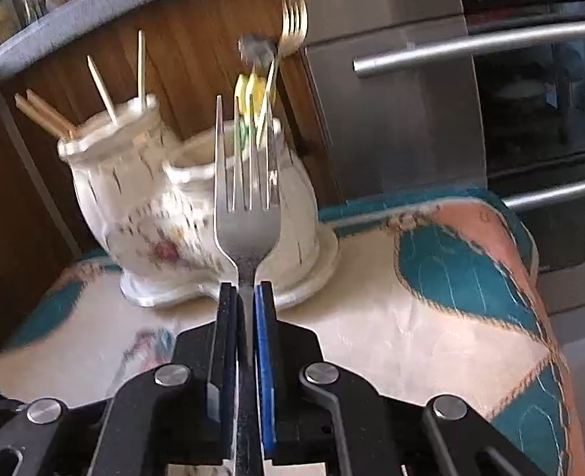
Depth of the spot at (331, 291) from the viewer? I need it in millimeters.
I'd say 286 mm.
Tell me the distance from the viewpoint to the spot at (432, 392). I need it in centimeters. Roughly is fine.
19 cm.
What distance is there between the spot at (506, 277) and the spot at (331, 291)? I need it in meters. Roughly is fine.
About 0.12 m apart.
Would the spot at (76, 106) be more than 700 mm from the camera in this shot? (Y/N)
N
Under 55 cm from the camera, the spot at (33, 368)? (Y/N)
Y
